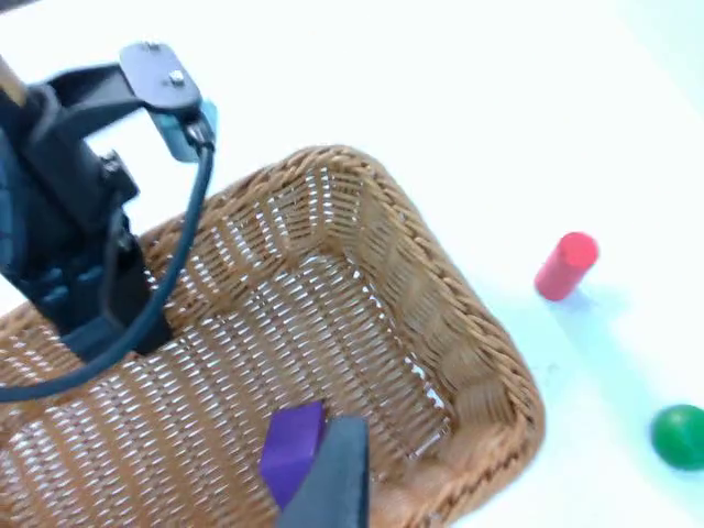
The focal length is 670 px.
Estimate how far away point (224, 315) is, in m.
0.508
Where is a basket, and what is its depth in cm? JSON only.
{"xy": [484, 353], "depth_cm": 36.2}
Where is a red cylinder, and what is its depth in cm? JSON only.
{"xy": [567, 266], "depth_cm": 46.7}
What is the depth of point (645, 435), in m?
0.477
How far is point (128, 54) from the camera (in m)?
0.302
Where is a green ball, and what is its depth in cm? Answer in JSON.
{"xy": [678, 432], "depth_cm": 44.6}
